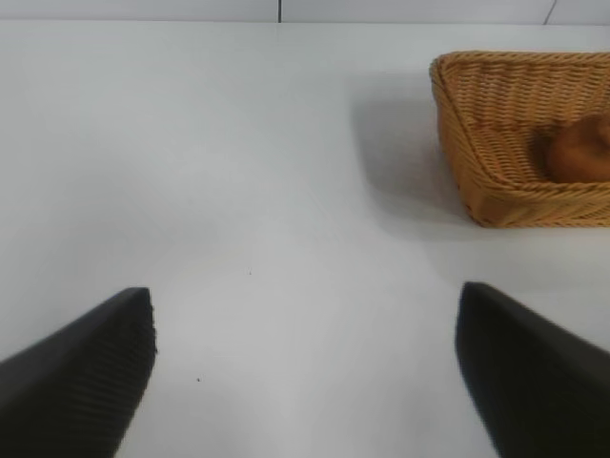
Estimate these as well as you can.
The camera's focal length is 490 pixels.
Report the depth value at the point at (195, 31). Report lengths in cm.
64.4

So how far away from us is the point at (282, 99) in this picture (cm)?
56.5

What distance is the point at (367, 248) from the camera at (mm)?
430

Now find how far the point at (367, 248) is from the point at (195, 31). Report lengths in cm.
39.7

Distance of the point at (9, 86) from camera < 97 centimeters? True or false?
true

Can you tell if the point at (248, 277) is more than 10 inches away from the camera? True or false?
true

